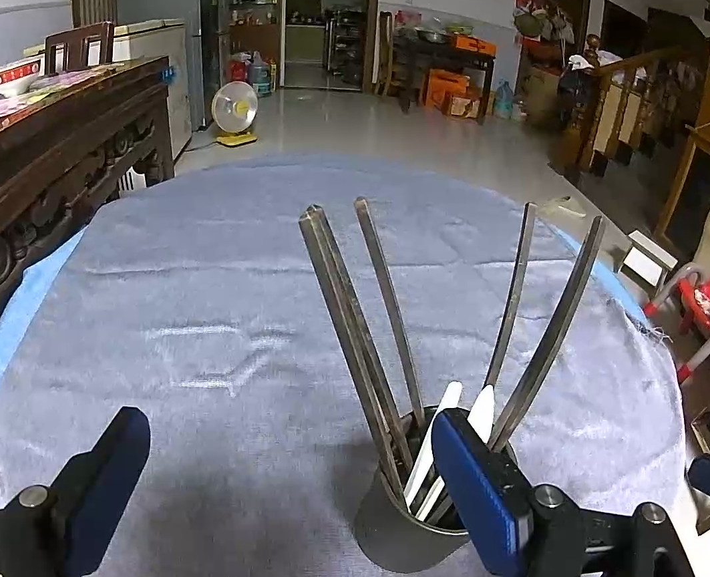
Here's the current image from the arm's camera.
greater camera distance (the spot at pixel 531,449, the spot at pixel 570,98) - The spot at pixel 570,98
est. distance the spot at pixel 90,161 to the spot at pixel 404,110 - 358 cm
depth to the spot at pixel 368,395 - 18 cm
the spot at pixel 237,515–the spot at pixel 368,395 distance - 15 cm
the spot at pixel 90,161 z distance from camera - 55 cm
